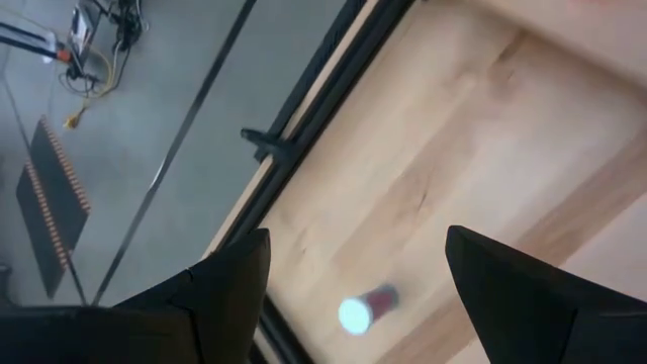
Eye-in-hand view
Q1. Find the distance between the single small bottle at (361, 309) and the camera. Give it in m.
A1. I'd say 0.238 m.

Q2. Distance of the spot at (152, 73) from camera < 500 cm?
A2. Yep.

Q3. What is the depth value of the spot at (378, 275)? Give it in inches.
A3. It's roughly 11.7 in from the lens.

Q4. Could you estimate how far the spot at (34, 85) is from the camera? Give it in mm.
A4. 3408 mm, roughly.

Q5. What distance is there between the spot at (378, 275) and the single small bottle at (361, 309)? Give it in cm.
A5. The distance is about 6.4 cm.

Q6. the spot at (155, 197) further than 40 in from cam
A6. Yep.

